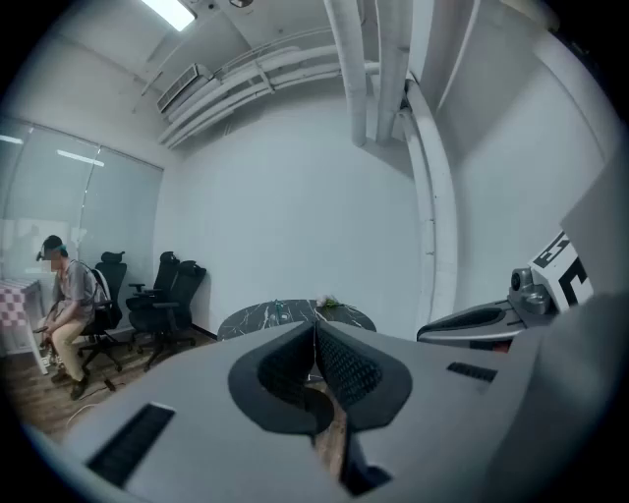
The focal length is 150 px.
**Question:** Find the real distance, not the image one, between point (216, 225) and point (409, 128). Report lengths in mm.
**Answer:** 2028 mm

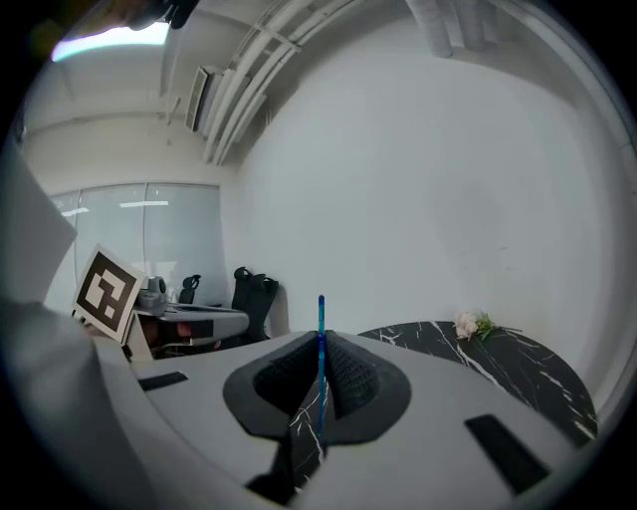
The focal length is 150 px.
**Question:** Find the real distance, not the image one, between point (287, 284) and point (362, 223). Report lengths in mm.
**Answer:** 915 mm

